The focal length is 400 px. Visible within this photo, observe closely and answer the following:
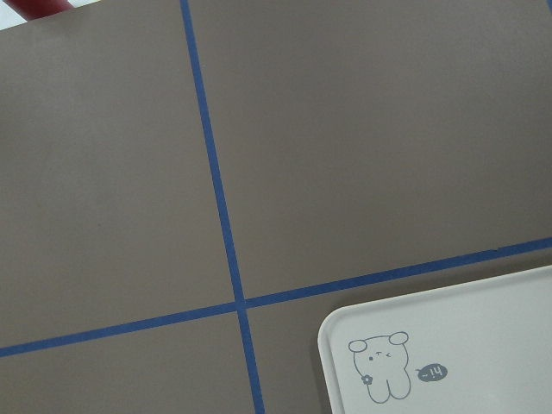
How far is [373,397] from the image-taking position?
39.6 cm

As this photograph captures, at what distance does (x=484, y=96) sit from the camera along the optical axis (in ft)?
1.406

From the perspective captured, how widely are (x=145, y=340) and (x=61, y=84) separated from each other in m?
0.323

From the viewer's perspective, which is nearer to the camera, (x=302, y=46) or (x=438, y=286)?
(x=438, y=286)

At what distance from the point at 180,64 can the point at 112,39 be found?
3.78 inches

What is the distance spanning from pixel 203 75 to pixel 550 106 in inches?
14.98

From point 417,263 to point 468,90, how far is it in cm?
19.4

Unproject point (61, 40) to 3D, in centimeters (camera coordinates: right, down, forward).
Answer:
(-26.8, -21.0, 49.9)

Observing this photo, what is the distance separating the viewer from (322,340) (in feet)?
1.332

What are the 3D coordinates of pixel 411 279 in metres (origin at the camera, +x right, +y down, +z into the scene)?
(0.138, 0.071, 0.410)

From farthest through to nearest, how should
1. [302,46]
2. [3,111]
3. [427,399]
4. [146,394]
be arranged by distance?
[3,111], [302,46], [146,394], [427,399]

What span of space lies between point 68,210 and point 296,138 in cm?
27.6

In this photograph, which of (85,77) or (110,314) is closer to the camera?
(110,314)

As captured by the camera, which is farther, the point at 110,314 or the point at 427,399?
the point at 110,314

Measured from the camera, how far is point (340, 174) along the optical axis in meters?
0.435

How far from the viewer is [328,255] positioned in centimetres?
42.3

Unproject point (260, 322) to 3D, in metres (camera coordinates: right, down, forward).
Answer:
(-0.016, 0.118, 0.421)

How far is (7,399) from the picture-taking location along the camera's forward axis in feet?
1.447

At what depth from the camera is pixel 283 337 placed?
0.416m

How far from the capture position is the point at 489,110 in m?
0.426

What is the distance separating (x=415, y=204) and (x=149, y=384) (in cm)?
33.9

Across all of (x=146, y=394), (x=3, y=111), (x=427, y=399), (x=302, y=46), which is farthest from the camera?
(x=3, y=111)

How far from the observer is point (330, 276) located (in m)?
0.420
